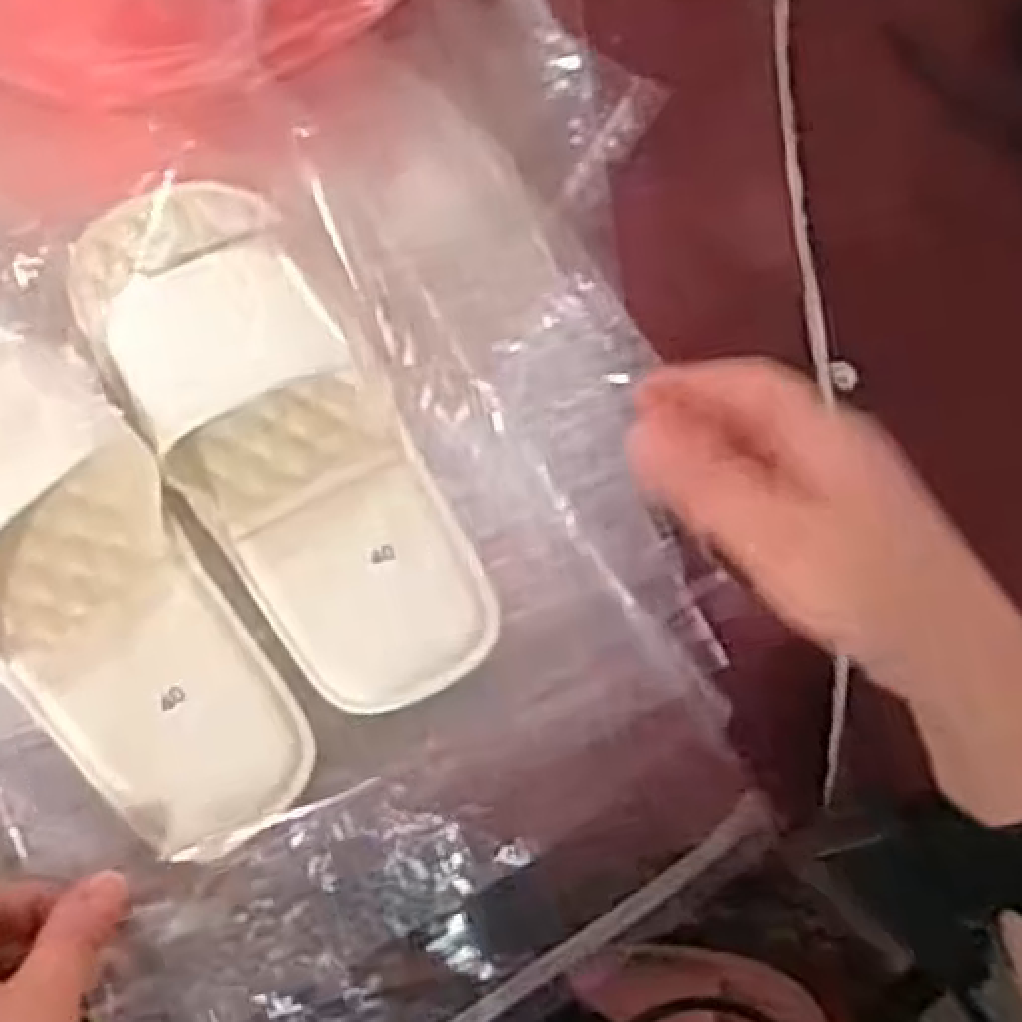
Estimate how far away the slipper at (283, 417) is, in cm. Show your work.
Opposite edges: (116, 203), (447, 691)
True size across the line of sight ≈ 23.1 cm
Size in pixels = √((447 - 116)² + (691 - 203)²) = 590 px
Focal length ≈ 1320 px
Distance = focal length × true size / size in pixels = 1320 × 23.1 / 590 = 51.7 cm
